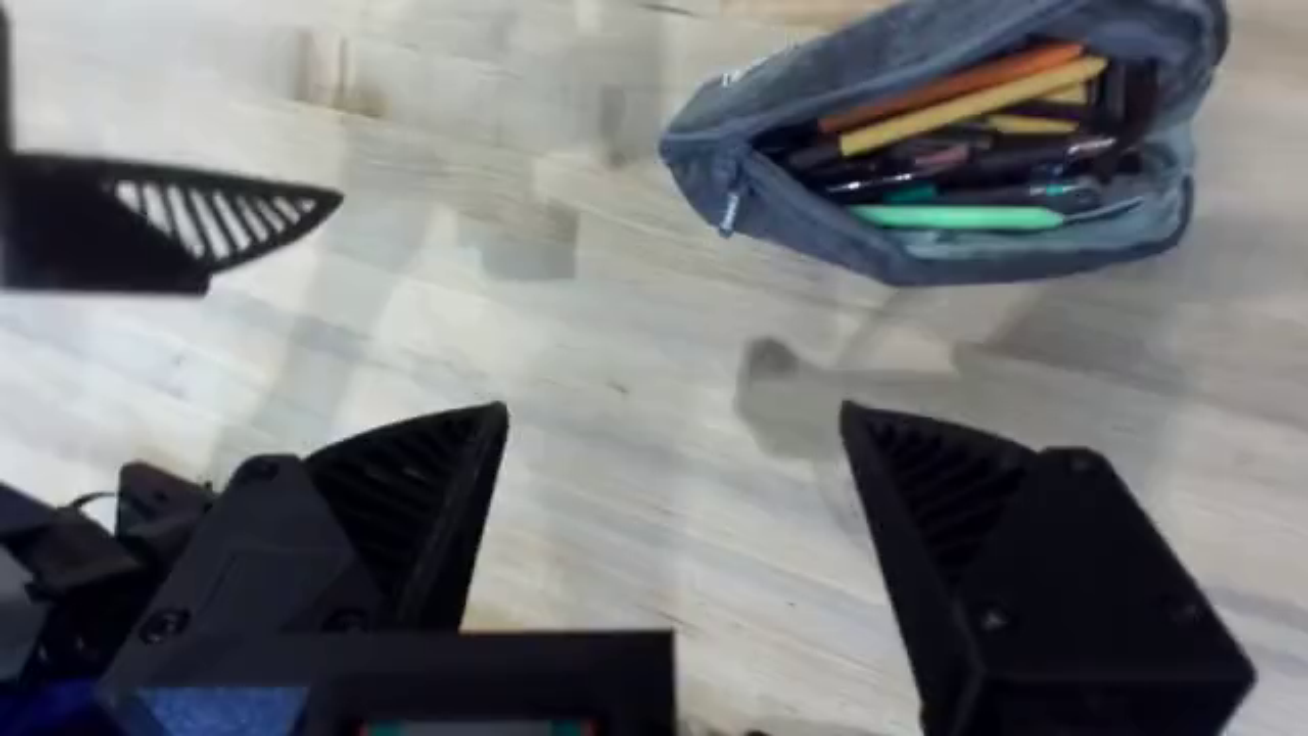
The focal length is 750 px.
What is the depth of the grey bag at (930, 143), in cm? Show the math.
True size: about 22.5 cm
Opposite edges: (661, 143), (1190, 143)
Size in pixels = 1190 - 661 = 529 px
Distance = focal length * true size / size in pixels = 750 * 22.5 / 529 = 31.9 cm
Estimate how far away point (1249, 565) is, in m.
0.34
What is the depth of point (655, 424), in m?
0.43
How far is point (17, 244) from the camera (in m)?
0.22
